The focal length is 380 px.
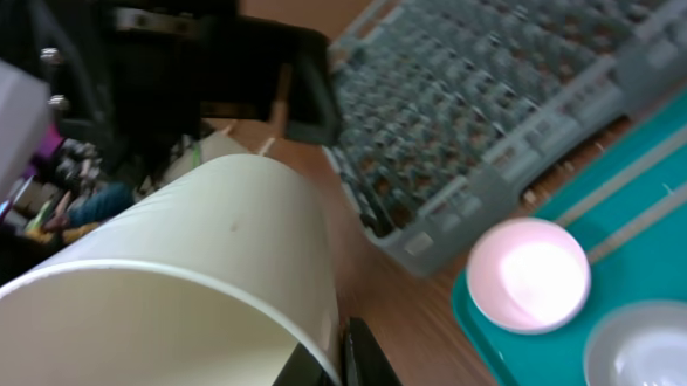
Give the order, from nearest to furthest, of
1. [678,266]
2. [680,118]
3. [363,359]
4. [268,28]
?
[363,359]
[268,28]
[678,266]
[680,118]

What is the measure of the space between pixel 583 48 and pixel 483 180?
24.9cm

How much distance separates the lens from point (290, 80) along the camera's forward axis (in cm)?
22.8

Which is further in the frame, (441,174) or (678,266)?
(441,174)

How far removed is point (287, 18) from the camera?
81.2 centimetres

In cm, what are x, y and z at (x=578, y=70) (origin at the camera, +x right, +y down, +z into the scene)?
(30.9, -16.1, 50.2)

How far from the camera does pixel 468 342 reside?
1.467 feet

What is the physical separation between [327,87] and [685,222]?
39.3 centimetres

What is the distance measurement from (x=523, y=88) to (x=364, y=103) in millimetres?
303

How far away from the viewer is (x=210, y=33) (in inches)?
8.07

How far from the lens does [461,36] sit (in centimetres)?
66.3

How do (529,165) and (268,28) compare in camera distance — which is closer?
(268,28)

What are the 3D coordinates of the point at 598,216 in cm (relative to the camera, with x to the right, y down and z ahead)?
(28.2, 2.7, 42.1)

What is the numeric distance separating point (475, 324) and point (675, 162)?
0.896ft

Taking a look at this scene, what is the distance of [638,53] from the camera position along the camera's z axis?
1.290ft

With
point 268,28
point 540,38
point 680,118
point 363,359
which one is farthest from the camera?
point 540,38

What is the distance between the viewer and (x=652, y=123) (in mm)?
424

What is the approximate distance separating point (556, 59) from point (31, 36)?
0.577 m

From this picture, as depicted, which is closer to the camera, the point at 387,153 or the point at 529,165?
the point at 529,165

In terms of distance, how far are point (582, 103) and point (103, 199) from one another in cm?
210.0

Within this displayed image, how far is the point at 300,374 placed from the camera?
0.064 meters

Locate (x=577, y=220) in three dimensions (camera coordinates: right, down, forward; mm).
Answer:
(265, 31, 432)

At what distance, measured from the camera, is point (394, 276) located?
0.556 metres
